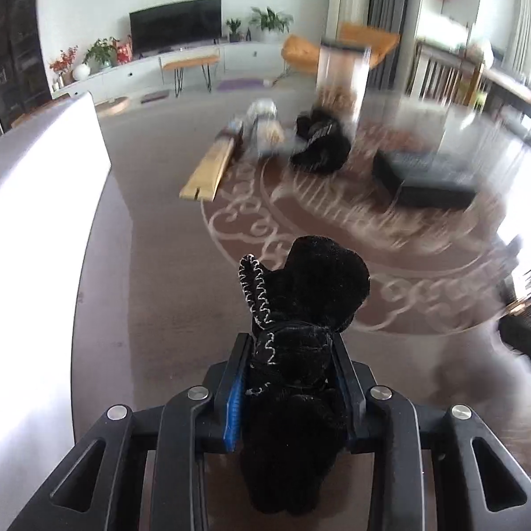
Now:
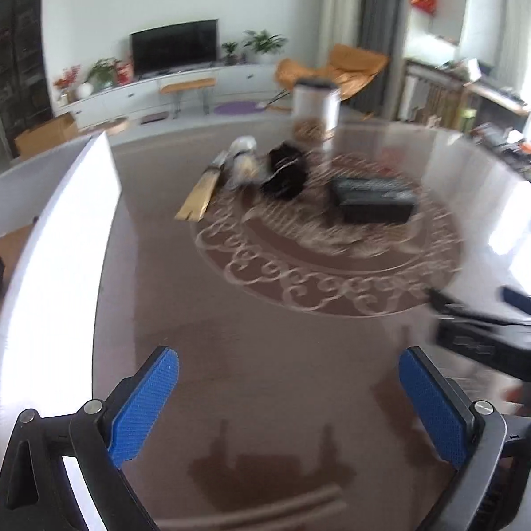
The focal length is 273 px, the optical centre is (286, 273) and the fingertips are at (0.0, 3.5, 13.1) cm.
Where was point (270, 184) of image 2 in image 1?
[303, 156]
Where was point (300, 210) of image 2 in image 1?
[341, 189]
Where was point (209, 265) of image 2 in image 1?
[230, 261]
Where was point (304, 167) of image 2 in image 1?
[342, 137]
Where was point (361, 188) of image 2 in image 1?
[418, 167]
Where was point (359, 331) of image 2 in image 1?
[441, 356]
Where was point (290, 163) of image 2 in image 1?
[325, 130]
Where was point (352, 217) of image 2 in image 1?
[406, 201]
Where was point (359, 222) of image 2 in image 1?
[414, 207]
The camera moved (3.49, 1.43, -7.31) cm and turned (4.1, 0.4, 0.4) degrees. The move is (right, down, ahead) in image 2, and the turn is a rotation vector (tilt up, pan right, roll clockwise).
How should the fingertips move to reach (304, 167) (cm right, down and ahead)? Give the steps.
Same point in image 1: (342, 137)
Lens distortion: too large to triangulate
Depth: about 32.5 cm
Right of the camera: about 2.3 cm
Down from the camera: about -13.3 cm
Offset = (right, down, depth) - fingertips = (2.3, -13.3, 32.5) - (0.0, 3.5, 13.1) = (2.3, -16.8, 19.4) cm
Is that point where the fingertips would close? no
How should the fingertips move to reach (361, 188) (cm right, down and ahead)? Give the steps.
Same point in image 1: (418, 167)
Lens distortion: too large to triangulate
Depth: about 30.6 cm
Right of the camera: about 8.9 cm
Down from the camera: about -10.1 cm
Offset = (right, down, depth) - fingertips = (8.9, -10.1, 30.6) - (0.0, 3.5, 13.1) = (8.9, -13.6, 17.5) cm
Is that point where the fingertips would close? no
